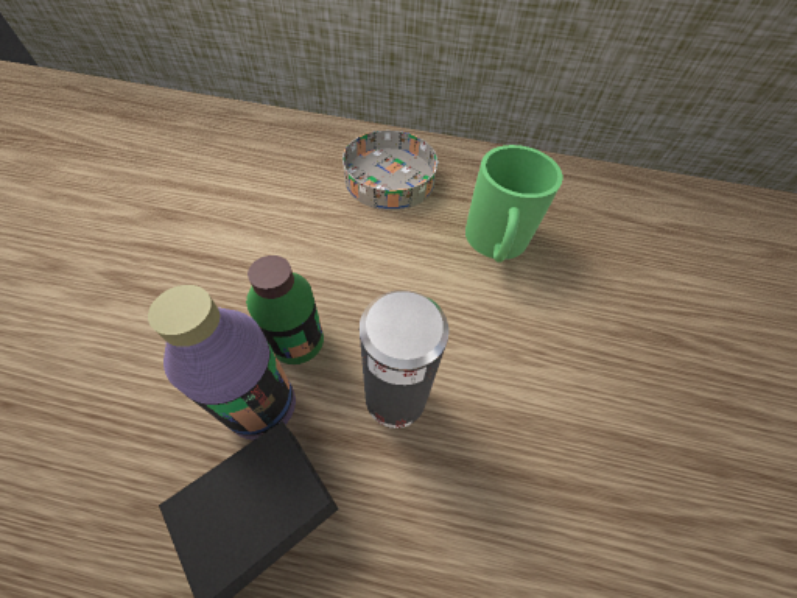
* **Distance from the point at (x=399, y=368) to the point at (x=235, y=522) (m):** 0.14 m
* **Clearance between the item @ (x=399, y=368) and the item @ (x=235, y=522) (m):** 0.06 m
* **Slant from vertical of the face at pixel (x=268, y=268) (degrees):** 90°
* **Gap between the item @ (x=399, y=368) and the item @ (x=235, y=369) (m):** 0.06 m
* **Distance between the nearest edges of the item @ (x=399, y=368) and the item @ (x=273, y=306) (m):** 0.06 m
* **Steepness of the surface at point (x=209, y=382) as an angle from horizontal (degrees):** 63°
